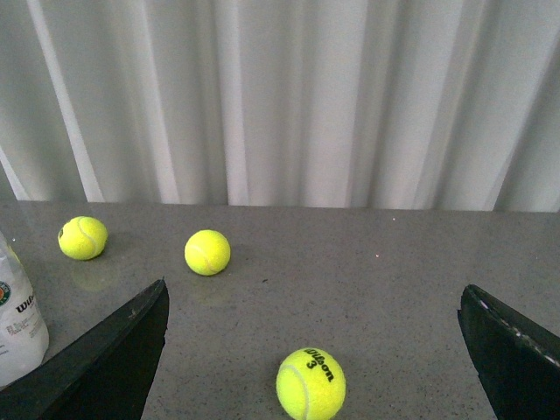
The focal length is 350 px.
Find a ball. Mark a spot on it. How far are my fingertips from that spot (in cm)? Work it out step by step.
Where the fingertips would meet: pixel (307, 292), depth ≈ 10.0 cm
Ball: pixel (310, 380), depth ≈ 30.8 cm
Ahead = object depth − fingertip depth = 30.8 − 10.0 = 20.8 cm
Right of the fingertips ≈ 1.8 cm
Down from the fingertips ≈ 12.5 cm
Straight-line distance = √(ahead² + right² + down²) = √(20.8² + 1.8² + 12.5²) = 24.3 cm
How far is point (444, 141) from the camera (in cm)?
65.2
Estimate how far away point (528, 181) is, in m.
0.703
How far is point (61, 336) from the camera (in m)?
0.427
